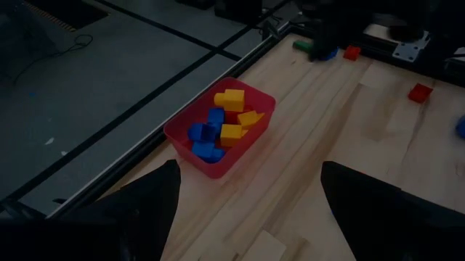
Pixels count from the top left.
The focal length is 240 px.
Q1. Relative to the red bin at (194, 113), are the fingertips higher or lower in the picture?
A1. lower

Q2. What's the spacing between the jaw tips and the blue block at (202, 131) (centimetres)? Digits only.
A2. 32.0

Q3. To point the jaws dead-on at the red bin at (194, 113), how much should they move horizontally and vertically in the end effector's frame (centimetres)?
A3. left: 8.8 and down: 6.4

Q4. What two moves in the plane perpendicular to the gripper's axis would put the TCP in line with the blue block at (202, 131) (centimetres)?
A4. left: 6.8 and down: 8.7

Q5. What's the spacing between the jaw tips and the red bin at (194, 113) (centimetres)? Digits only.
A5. 35.7

